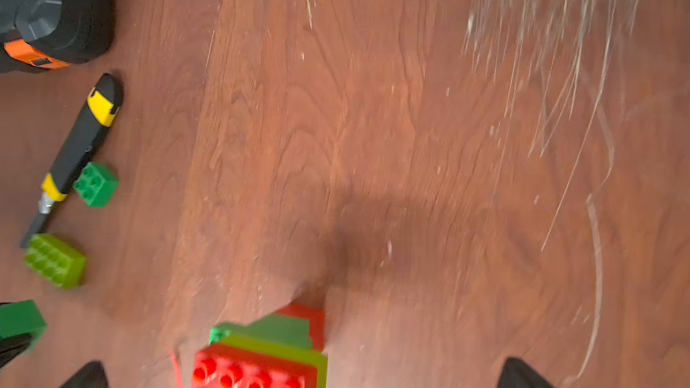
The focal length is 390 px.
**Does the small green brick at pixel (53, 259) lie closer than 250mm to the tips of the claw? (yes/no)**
no

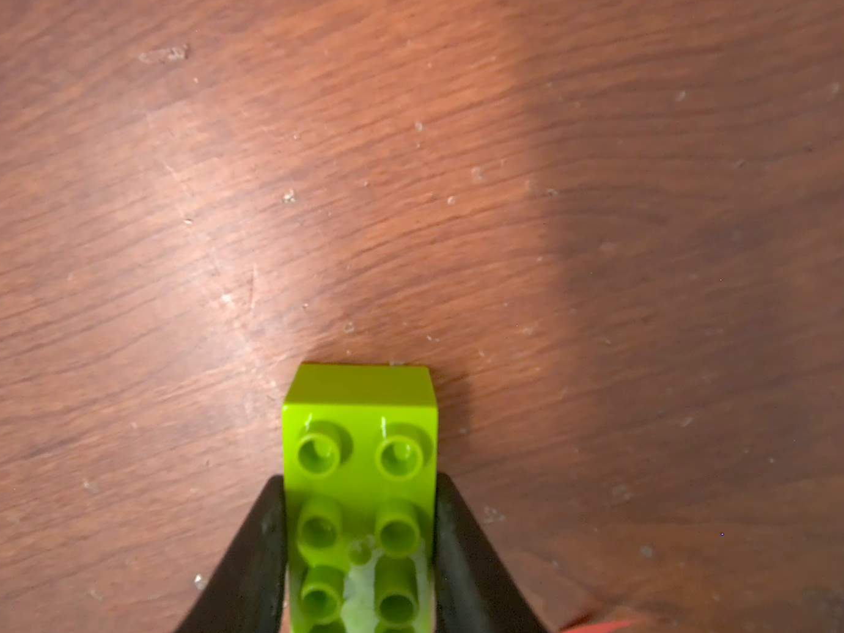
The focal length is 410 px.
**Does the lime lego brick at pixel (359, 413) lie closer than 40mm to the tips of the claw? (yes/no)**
yes

